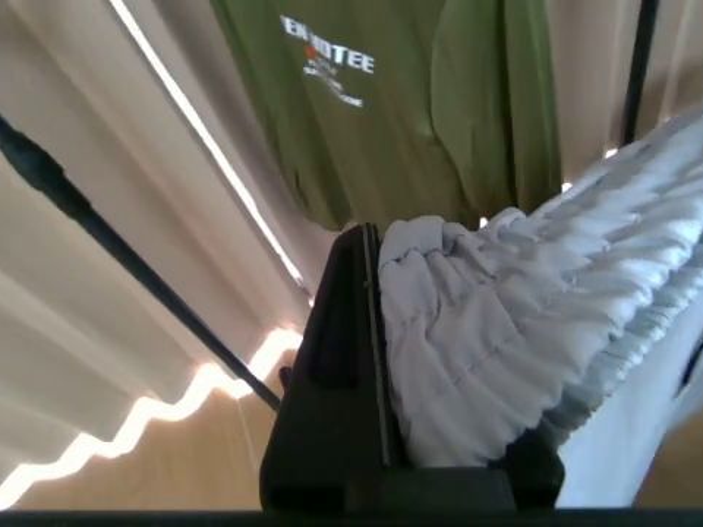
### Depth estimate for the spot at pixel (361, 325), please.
8.9 cm

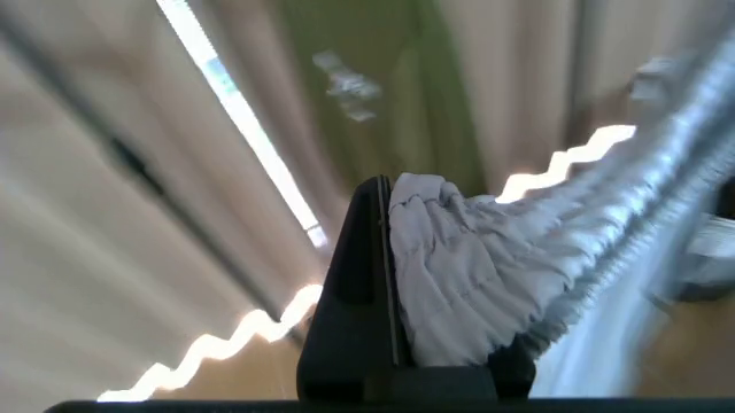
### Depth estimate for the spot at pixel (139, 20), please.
58.0 cm

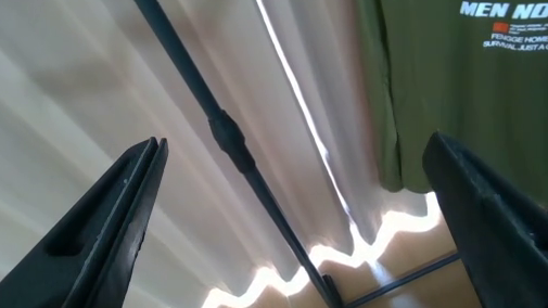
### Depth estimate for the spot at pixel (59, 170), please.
69.2 cm

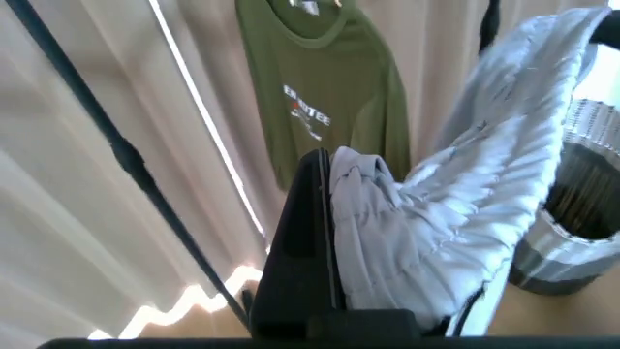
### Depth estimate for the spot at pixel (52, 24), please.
54.0 cm

